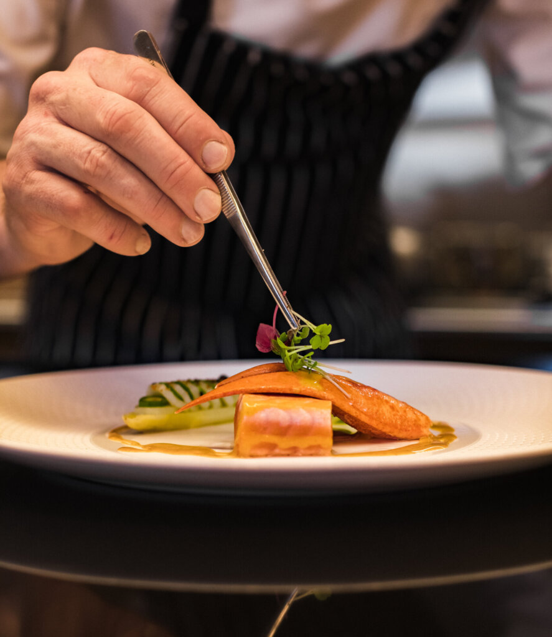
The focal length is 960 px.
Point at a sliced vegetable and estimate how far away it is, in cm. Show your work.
Position in the image: (176, 399)
Endpoints: (122, 417), (236, 401)
Size in the image = sqrt((236 - 122)**2 + (417 - 401)**2) = 115 px
Physical size ~ 5.8 cm
Depth = focal length * physical size / size in the image = 960 * 5.8 / 115 = 48.4 cm
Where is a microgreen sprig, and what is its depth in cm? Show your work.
Position in the image: (294, 344)
Endpoints: (257, 336), (346, 370)
Size in the image = sqrt((346 - 257)**2 + (370 - 336)**2) = 95 px
Physical size ~ 4.5 cm
Depth = focal length * physical size / size in the image = 960 * 4.5 / 95 = 45.5 cm
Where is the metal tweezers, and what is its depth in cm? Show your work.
Position in the image: (228, 196)
Endpoints: (141, 30), (294, 328)
Size in the image = sqrt((294 - 141)**2 + (328 - 30)**2) = 335 px
Physical size ~ 15.6 cm
Depth = focal length * physical size / size in the image = 960 * 15.6 / 335 = 44.7 cm
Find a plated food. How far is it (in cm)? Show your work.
Position in the image: (279, 414)
Endpoints: (126, 414), (450, 429)
Size in the image = sqrt((450 - 126)**2 + (429 - 414)**2) = 324 px
Physical size ~ 14.9 cm
Depth = focal length * physical size / size in the image = 960 * 14.9 / 324 = 44.1 cm
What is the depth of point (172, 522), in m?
0.35
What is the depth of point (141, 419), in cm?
47.0
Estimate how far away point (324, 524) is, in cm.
34.9
